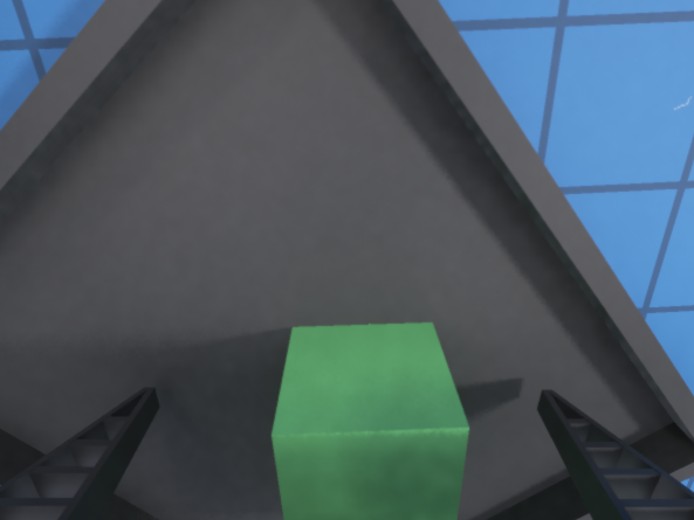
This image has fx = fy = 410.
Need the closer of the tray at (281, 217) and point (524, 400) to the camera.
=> Between point (524, 400) and the tray at (281, 217), the nearer to the camera turns out to be the tray at (281, 217).
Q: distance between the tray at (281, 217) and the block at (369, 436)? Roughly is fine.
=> The tray at (281, 217) and the block at (369, 436) sit about 5cm from each other.
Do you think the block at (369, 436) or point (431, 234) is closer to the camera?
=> In the depth comparison of the block at (369, 436) and point (431, 234), the closer one is the block at (369, 436).
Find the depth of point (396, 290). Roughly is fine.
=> The depth at point (396, 290) is 11cm.
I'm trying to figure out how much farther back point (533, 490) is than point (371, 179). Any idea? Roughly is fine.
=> The depth gap between point (371, 179) and the farther point (533, 490) is 5cm.
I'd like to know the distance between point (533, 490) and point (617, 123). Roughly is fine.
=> Point (617, 123) lies at a distance from point (533, 490) of about 12cm.
